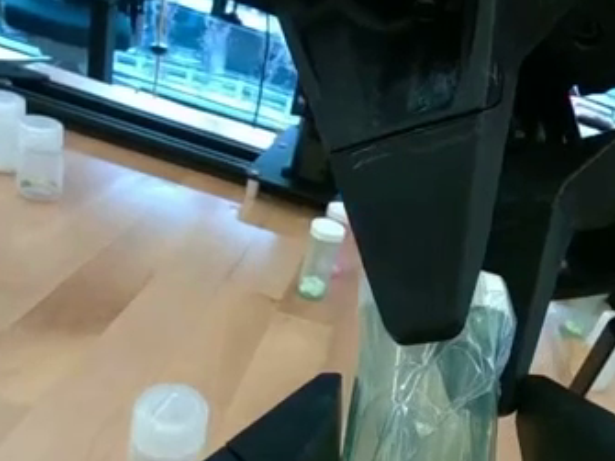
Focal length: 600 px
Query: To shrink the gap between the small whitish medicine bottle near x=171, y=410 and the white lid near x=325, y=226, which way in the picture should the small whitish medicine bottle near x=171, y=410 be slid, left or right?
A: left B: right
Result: B
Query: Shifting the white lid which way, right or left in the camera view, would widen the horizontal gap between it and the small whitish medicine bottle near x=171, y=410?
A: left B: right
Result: B
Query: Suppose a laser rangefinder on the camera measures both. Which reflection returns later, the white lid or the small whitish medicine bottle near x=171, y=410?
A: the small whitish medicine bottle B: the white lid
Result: B
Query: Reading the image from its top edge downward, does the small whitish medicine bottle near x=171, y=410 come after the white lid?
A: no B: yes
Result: B
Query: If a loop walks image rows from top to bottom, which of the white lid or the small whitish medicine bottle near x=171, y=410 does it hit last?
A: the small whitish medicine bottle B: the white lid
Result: A
